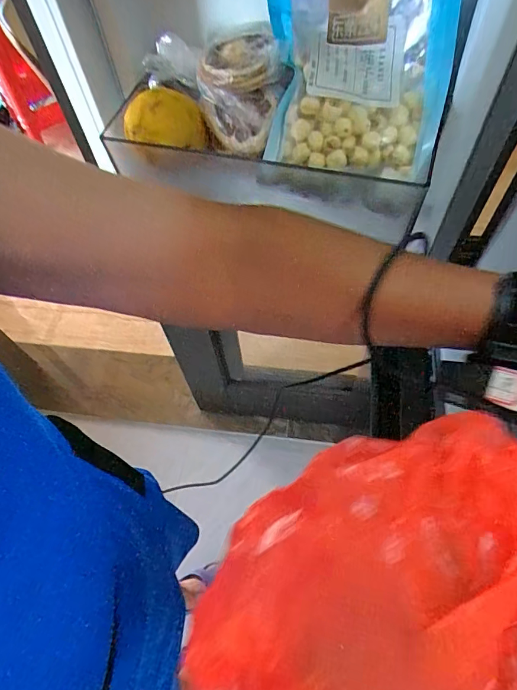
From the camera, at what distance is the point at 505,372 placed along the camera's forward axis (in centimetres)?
25.7

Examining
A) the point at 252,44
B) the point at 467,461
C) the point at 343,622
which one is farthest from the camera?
the point at 252,44

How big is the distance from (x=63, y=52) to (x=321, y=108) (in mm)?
215

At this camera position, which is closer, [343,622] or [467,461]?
[343,622]

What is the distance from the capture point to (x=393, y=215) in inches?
12.82

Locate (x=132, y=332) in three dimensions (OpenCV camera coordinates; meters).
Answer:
(-0.508, -0.051, 1.698)

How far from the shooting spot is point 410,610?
0.14 meters

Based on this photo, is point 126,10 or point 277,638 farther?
point 126,10

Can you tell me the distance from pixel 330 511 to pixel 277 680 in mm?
72

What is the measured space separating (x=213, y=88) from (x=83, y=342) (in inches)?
59.85

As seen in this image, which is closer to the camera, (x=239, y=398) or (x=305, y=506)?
(x=305, y=506)

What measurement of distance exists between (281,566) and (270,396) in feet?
3.84

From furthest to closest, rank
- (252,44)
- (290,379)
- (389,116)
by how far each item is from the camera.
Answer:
1. (290,379)
2. (252,44)
3. (389,116)

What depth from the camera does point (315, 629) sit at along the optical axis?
6.37 inches

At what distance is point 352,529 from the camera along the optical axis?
16.3 cm

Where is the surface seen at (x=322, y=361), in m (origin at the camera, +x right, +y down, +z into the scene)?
(0.228, 0.060, 1.490)

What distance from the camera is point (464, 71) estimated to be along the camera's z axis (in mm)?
318

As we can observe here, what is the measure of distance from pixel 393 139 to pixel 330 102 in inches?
2.13

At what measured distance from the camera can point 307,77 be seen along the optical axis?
1.031ft

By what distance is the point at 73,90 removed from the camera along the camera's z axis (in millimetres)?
366

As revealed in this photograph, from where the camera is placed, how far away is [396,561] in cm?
15.2

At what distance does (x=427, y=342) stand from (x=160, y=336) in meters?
1.44

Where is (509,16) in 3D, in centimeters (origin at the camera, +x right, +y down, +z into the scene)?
(16.1, -21.1, 26.9)
